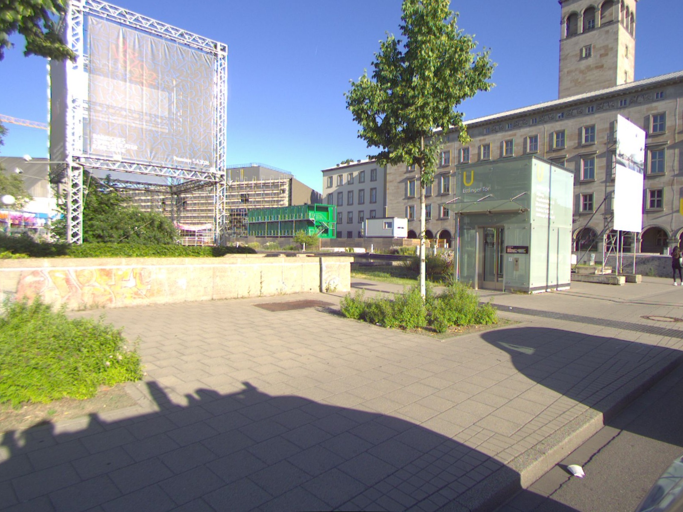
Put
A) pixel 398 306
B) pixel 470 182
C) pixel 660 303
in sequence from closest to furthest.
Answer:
1. pixel 398 306
2. pixel 660 303
3. pixel 470 182

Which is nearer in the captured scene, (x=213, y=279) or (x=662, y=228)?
(x=213, y=279)

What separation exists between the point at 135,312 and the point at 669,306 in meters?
12.1

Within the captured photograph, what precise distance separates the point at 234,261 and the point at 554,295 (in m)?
9.18

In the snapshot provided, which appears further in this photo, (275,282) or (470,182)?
(470,182)

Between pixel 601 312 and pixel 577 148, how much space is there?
5240 centimetres

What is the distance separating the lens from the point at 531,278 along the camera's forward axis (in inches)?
522

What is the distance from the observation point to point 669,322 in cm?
826

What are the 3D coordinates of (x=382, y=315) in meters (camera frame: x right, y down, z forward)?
(0.72, 1.00, 7.48)

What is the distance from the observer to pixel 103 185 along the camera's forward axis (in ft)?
52.7

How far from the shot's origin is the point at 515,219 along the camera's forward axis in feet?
44.6

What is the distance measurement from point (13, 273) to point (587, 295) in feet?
46.3

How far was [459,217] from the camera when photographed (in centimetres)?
1502

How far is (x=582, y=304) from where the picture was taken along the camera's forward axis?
1034 centimetres

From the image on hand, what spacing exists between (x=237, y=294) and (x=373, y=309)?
12.1ft

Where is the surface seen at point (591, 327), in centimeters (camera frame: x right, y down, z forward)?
(447, 124, 754)

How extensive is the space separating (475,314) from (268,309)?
12.9 feet

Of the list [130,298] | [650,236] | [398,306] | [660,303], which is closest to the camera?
[398,306]

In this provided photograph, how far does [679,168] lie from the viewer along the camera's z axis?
45.7m

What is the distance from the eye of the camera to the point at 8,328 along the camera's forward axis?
15.1 ft

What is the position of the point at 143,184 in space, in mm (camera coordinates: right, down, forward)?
(-8905, -3126, 19190)

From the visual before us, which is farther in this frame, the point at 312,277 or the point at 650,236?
the point at 650,236

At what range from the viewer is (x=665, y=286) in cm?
1707
